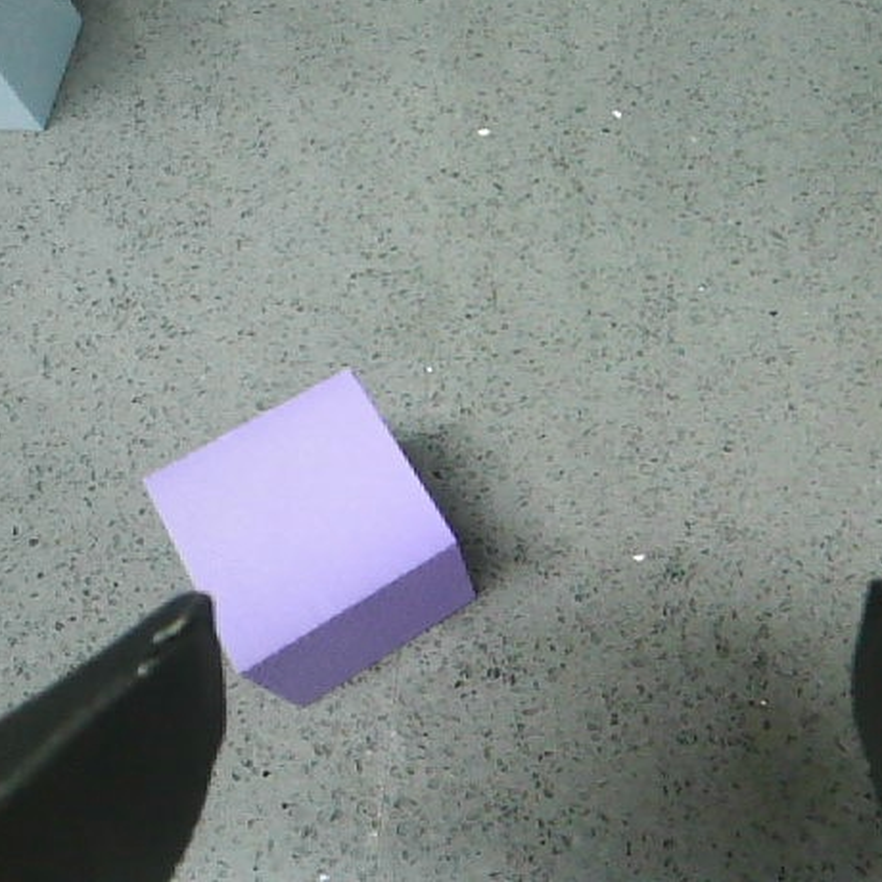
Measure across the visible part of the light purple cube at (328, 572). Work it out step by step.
Actual span ~ 7.9 cm
Opposite edges: (247, 424), (376, 660)
Apparent span = sqrt((376 - 247)**2 + (660 - 424)**2) = 269 px
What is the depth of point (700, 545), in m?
0.299
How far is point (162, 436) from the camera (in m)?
0.319
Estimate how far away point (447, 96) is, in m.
0.379
